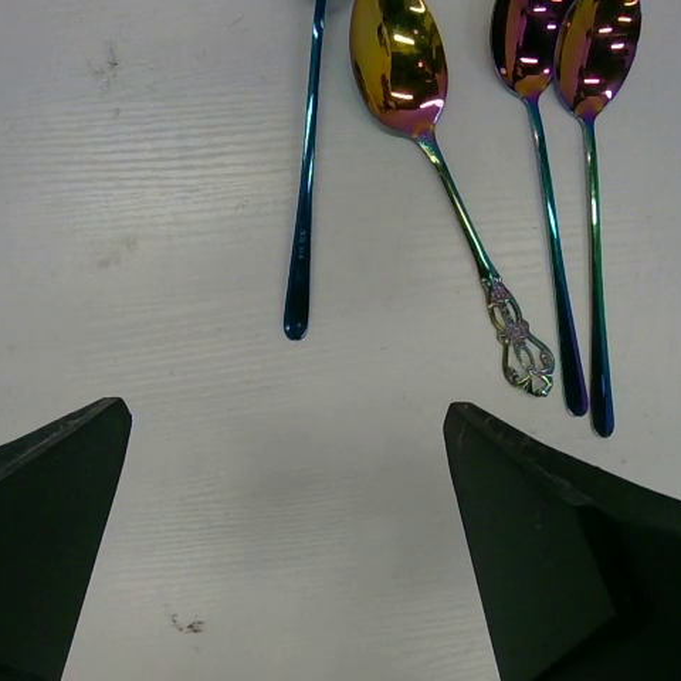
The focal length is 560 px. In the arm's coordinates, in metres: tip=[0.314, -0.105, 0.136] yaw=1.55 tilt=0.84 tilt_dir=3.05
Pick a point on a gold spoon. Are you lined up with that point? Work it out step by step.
Gold spoon: at (395, 41)
Spot straight below the gripper: (277, 372)
Offset right in the picture ≈ 0.048 m
Offset up in the picture ≈ 0.141 m
Picture right, in the arm's axes = (cos(yaw), sin(yaw)) = (cos(1.55), sin(1.55)) = (0.021, 1.000)
Picture up, in the arm's axes = (-sin(yaw), cos(yaw)) = (-1.000, 0.021)
Move = offset right × picture right + offset up × picture up = 0.048 × (0.021, 1.000) + 0.141 × (-1.000, 0.021) = (-0.140, 0.051) m
New position = tip + move = (0.314, -0.105) + (-0.140, 0.051) = (0.174, -0.054) m
Distance to move = √((-0.140)² + 0.051²) = 0.149 m
Lined up (within 0.02 m)? 0.149 ≥ 0.02, so no
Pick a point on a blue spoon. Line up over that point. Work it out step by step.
Blue spoon: at (301, 258)
Spot straight below the gripper: (277, 372)
Offset right in the picture ≈ 0.011 m
Offset up in the picture ≈ 0.054 m
Picture right, in the arm's axes = (cos(yaw), sin(yaw)) = (cos(1.55), sin(1.55)) = (0.021, 1.000)
Picture up, in the arm's axes = (-sin(yaw), cos(yaw)) = (-1.000, 0.021)
Move = offset right × picture right + offset up × picture up = 0.011 × (0.021, 1.000) + 0.054 × (-1.000, 0.021) = (-0.054, 0.012) m
New position = tip + move = (0.314, -0.105) + (-0.054, 0.012) = (0.260, -0.093) m
Distance to move = √((-0.054)² + 0.012²) = 0.055 m
Lined up to begin with (within 0.02 m)? 0.055 ≥ 0.02, so no
